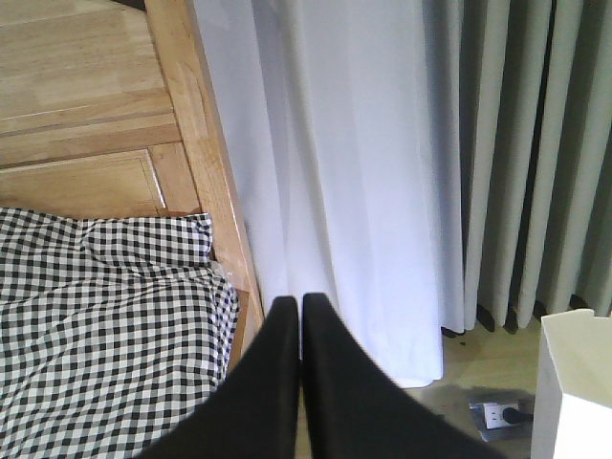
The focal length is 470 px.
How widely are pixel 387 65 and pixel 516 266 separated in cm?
67.7

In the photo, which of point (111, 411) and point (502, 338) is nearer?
point (111, 411)

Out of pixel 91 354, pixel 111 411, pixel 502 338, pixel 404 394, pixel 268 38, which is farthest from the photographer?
pixel 502 338

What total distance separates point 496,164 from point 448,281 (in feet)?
1.037

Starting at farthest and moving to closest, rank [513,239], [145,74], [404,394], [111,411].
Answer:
[513,239] > [145,74] > [111,411] > [404,394]

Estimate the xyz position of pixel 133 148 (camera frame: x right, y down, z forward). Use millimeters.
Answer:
(-291, -108, 853)

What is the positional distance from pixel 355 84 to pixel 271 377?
0.868 meters

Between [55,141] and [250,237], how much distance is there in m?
0.413

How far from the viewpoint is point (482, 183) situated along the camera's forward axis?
1.091 meters

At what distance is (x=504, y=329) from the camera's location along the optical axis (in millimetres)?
1349

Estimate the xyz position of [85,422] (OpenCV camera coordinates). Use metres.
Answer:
(-0.273, 0.276, 0.623)

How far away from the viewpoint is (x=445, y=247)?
46.07 inches

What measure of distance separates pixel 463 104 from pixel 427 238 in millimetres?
300

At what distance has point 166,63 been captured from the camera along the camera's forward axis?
30.60 inches

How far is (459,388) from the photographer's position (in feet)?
3.946

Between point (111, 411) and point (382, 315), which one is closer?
point (111, 411)

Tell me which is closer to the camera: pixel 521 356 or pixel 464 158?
pixel 464 158

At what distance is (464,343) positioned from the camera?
4.338 ft

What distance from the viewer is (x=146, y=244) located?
34.53 inches

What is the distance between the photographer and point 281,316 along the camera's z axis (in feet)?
0.337

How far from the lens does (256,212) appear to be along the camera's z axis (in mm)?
1015

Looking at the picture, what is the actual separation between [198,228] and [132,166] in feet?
0.535

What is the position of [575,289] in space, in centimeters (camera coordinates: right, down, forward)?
(78.4, 22.5, 135.3)
